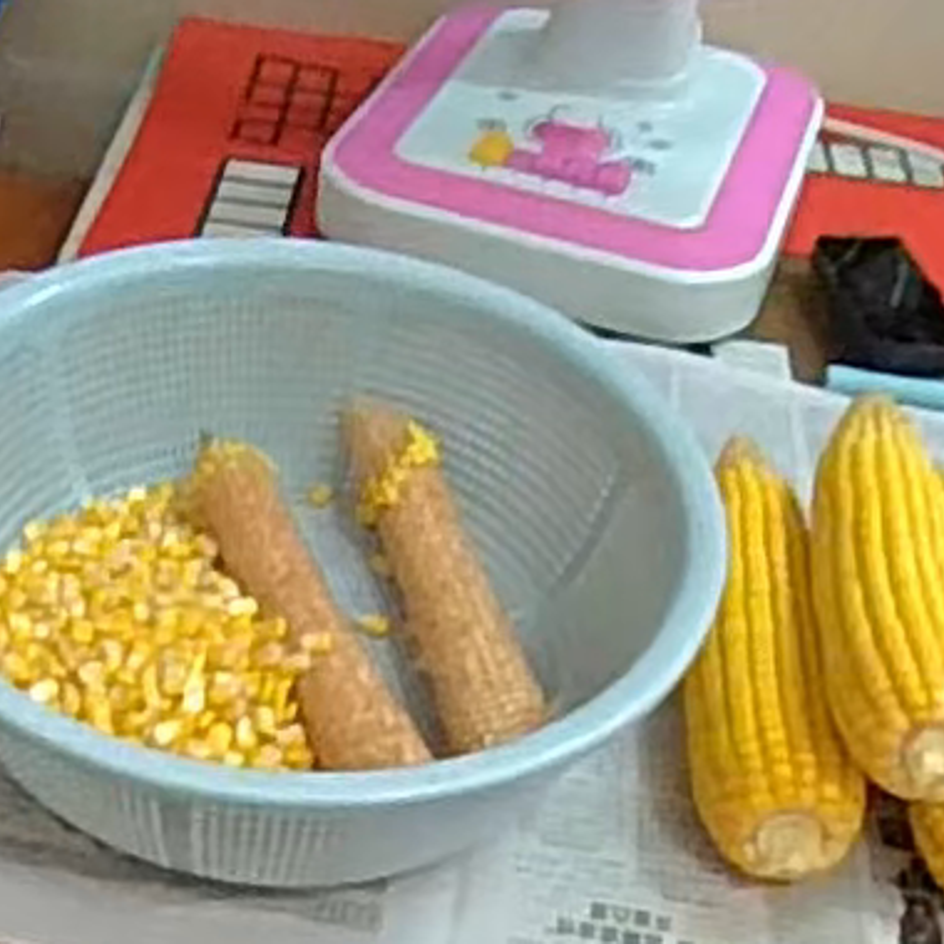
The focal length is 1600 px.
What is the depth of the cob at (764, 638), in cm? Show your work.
Edge pixels: (727, 442), (828, 870)
Real size: about 16.4 cm
Size in the image = sqrt((828 - 727)^2 + (870 - 442)^2) = 440 px
Depth = focal length * real size / size in the image = 1600 * 16.4 / 440 = 59.6 cm
